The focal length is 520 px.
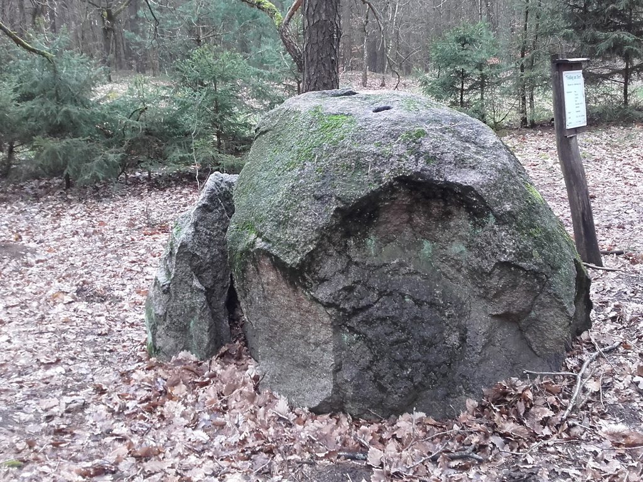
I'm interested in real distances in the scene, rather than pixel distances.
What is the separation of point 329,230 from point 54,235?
690 centimetres

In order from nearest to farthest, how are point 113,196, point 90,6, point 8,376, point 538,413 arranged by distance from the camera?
point 538,413, point 8,376, point 113,196, point 90,6

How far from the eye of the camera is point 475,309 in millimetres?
3855

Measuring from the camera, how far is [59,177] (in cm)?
1177

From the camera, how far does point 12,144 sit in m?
11.1

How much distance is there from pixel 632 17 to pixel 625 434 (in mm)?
14817

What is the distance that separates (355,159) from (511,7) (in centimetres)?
1680

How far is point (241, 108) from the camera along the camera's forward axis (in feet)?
38.6

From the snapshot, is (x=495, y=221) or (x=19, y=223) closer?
(x=495, y=221)

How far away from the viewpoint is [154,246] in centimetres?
821

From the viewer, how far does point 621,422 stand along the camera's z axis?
11.8ft

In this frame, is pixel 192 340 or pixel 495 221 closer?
pixel 495 221

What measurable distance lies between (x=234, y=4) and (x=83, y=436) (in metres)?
20.9

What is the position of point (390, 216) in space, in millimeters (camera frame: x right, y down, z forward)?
(510, -178, 3799)

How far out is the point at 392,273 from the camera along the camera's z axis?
12.5 ft

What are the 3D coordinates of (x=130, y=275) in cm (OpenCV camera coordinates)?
(-265, 48, 716)

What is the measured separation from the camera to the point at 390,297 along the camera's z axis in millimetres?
3801

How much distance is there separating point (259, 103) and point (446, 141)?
9466mm

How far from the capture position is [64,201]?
10906 millimetres

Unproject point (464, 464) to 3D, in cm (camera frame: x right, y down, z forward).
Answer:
(94, 146, 338)

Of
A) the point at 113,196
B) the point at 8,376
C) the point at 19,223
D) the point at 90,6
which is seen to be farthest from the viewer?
the point at 90,6

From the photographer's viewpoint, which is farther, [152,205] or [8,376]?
[152,205]

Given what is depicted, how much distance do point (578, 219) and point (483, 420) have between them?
2.85m
